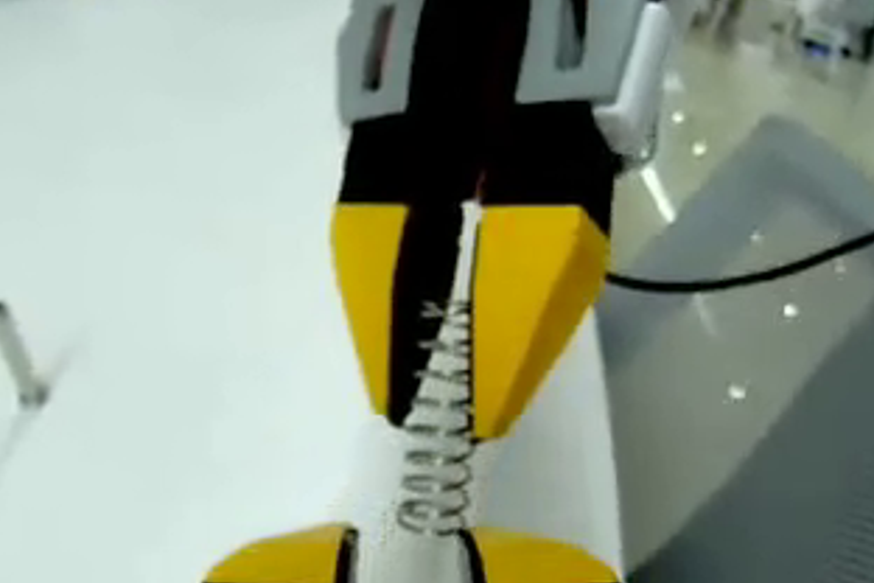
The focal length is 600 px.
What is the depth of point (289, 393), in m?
0.27
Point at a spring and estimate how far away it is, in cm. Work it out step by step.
Position in the image: (438, 424)
Edges: (430, 535), (453, 300)
Size in pixels = sqrt((453 - 430)**2 + (535 - 300)**2) = 236 px
Physical size ~ 5.1 cm
Distance from the camera = focal length * physical size / size in pixels = 600 * 5.1 / 236 = 13.0 cm
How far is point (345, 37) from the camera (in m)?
0.15
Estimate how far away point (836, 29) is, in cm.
419.4
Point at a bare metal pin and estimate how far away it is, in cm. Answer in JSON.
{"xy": [4, 326], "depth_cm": 20.9}
